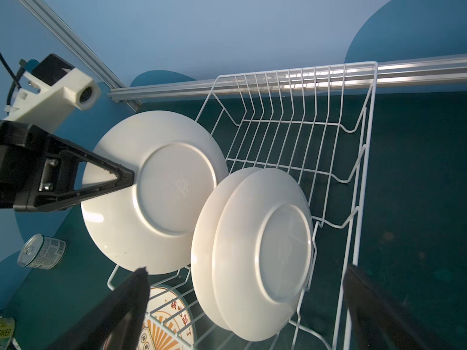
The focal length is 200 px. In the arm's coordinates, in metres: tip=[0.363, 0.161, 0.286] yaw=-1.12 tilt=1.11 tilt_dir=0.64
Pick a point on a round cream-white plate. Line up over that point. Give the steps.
Round cream-white plate: at (152, 190)
Spot straight below the gripper: (297, 296)
Error right in the image ≈ -0.130 m
Error up in the image ≈ 0.095 m
Image right, in the arm's axes = (cos(yaw), sin(yaw)) = (cos(-1.12), sin(-1.12)) = (0.436, -0.900)
Image up, in the arm's axes = (-sin(yaw), cos(yaw)) = (0.900, 0.436)
Move = error right × image right + error up × image up = -0.130 × (0.436, -0.900) + 0.095 × (0.900, 0.436) = (0.029, 0.158) m
Goal = tip + move = (0.363, 0.161) + (0.029, 0.158) = (0.392, 0.319) m
Distance to move = √(0.029² + 0.158²) = 0.161 m
Lined up before moving (within 0.02 m)? 0.161 ≥ 0.02, so no
